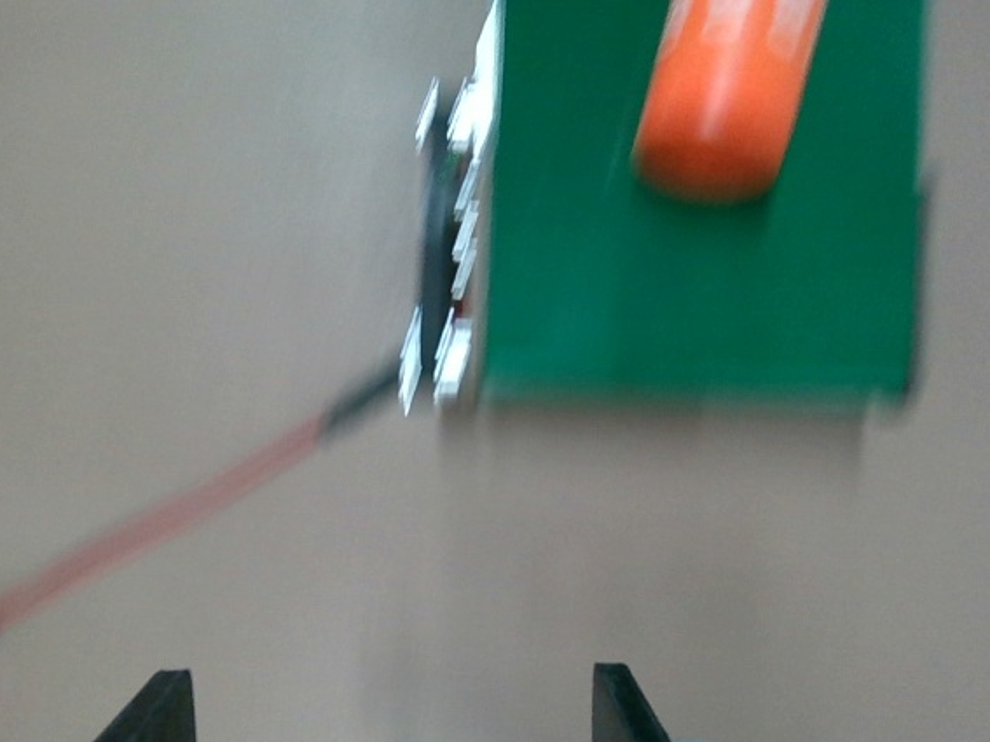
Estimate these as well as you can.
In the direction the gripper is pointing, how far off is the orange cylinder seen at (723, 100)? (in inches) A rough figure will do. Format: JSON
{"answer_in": 2}
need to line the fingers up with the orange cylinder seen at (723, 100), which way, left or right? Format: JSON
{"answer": "right"}
